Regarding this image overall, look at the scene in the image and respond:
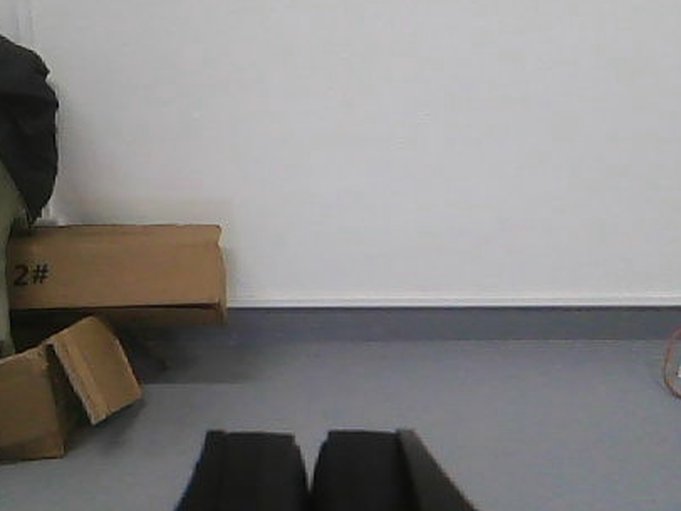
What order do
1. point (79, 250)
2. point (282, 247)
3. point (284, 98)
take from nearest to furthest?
point (79, 250) → point (284, 98) → point (282, 247)

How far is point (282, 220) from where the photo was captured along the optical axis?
84.04 inches

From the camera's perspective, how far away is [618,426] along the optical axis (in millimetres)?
1865

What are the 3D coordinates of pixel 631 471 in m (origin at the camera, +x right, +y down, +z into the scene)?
(0.586, 0.437, 1.700)

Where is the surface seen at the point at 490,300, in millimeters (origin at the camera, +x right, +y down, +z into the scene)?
(400, 121, 2229)

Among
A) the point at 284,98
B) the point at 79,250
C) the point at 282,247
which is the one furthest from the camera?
the point at 282,247

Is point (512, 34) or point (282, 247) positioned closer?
point (512, 34)

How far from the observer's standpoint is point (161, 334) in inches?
87.23

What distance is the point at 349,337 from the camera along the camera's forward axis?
2.247m

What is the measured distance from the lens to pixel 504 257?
86.43 inches

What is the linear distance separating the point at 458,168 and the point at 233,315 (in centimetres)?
70.3

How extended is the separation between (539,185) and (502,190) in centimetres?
9.3

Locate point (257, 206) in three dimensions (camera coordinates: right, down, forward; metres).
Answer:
(-0.212, -0.125, 2.119)

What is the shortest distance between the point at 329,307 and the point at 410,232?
11.59 inches

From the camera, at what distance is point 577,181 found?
2.130 m

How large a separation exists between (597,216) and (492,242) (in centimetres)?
27.3

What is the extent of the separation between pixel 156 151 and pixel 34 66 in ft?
1.223

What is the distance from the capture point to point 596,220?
7.118ft

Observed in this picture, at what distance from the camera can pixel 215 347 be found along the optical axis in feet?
7.211

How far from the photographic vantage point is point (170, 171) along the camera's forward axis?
207.6cm

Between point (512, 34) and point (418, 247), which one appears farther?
point (418, 247)

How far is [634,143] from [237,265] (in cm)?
104.6
